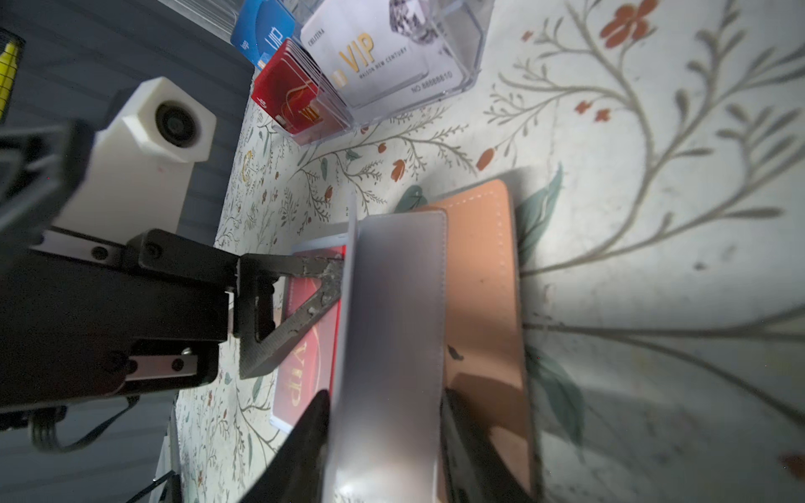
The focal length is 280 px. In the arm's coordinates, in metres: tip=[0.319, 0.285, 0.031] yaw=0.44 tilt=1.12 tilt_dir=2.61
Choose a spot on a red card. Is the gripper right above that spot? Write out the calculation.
Red card: pixel (311, 348)
Spot straight below the gripper: (393, 405)
Offset right in the image ≈ -0.060 m
Offset up in the image ≈ 0.019 m
Image right, in the arm's axes = (cos(yaw), sin(yaw)) = (cos(0.44), sin(0.44)) = (0.905, 0.426)
Image up, in the arm's axes = (-sin(yaw), cos(yaw)) = (-0.426, 0.905)
Move = offset right · image right + offset up · image up = -0.060 · (0.905, 0.426) + 0.019 · (-0.426, 0.905) = (-0.062, -0.008) m
New position = tip + move = (0.319, 0.285) + (-0.062, -0.008) = (0.257, 0.277) m
Distance to move = √((-0.062)² + (-0.008)²) = 0.063 m
Lined up (within 0.02 m)? 0.063 ≥ 0.02, so no
